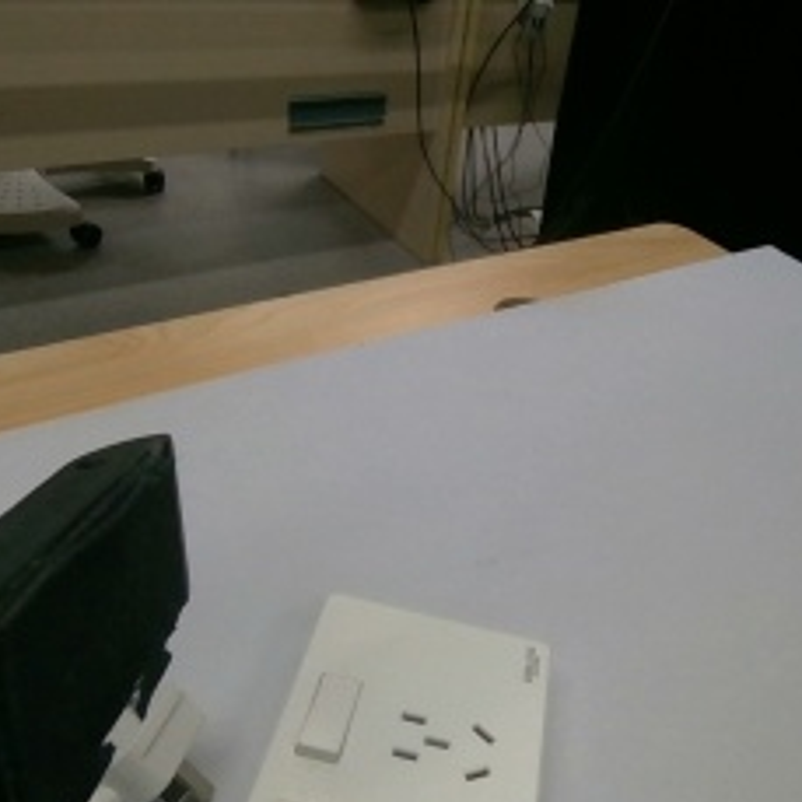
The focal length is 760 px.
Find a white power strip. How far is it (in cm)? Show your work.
Location: (404, 751)
Endpoints: (281, 717), (540, 739)
Size in pixels = √((540 − 281)² + (739 − 717)²) = 260 px
Physical size ≈ 8.4 cm
Distance = focal length × physical size ÷ size in pixels = 760 × 8.4 ÷ 260 = 24.6 cm
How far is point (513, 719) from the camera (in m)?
0.251
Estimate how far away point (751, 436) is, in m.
0.433
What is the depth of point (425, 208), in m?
1.775
